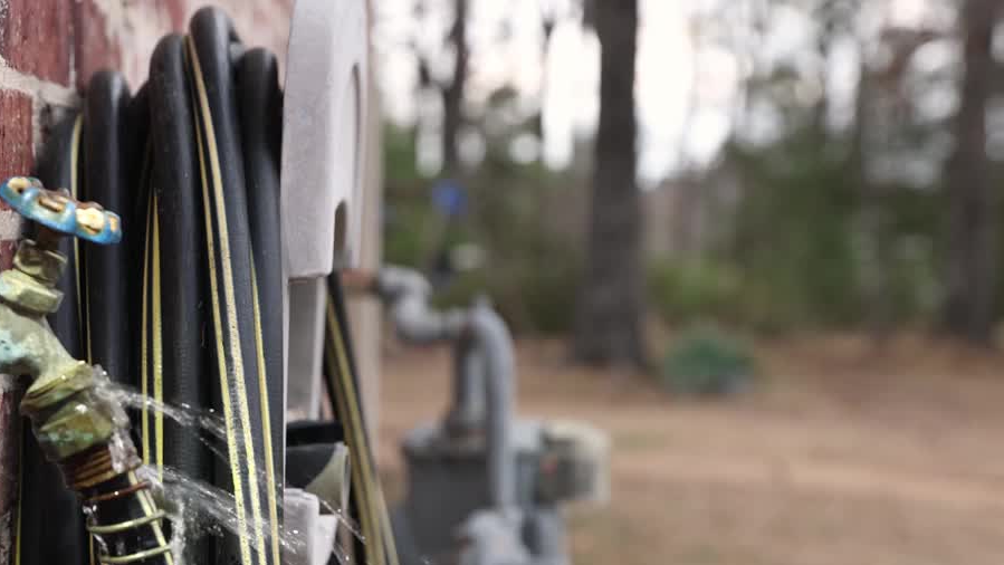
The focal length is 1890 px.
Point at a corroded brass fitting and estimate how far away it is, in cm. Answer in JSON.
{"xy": [29, 326], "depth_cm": 74.4}
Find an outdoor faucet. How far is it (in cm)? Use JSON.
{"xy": [79, 429], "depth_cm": 72.9}
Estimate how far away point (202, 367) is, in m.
0.819
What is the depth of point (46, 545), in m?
0.823
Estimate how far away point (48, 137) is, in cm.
88.4
